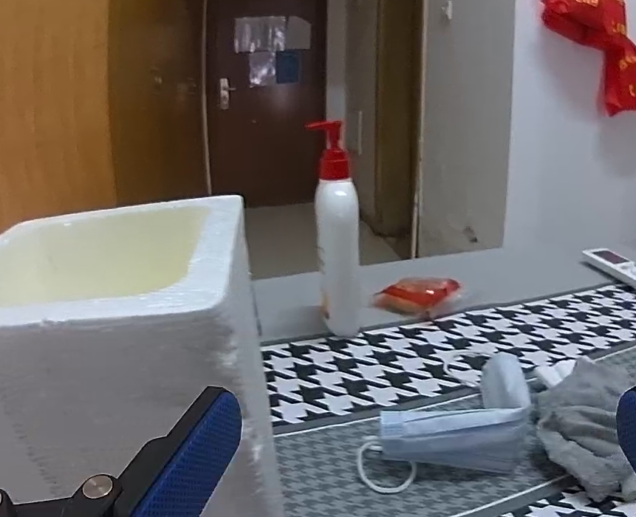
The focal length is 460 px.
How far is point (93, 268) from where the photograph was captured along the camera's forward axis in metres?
0.293

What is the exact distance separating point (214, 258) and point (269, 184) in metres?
3.797

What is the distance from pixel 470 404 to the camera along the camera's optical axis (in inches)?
12.57

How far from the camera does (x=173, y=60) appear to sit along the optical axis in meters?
2.277

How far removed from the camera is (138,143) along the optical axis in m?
1.612

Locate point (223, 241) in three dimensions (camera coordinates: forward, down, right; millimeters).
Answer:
(211, -8, -45)

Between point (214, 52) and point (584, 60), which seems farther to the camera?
point (214, 52)

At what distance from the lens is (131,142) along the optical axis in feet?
4.979

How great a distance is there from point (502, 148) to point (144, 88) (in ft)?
4.604

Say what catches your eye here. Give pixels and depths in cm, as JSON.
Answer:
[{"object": "sock", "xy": [583, 426], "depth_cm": 23.4}, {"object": "mask", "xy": [454, 441], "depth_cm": 24.4}, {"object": "open white foam box", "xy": [85, 334], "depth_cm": 14.3}]

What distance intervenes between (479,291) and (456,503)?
0.305 metres

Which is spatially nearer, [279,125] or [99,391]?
[99,391]

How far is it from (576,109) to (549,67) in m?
0.188

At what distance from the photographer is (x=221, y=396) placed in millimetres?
107

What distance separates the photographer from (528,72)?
1.258 m

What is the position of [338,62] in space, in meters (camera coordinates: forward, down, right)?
(3.637, -1.663, 0.115)

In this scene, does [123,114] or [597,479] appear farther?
[123,114]

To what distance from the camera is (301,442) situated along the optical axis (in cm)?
30.2
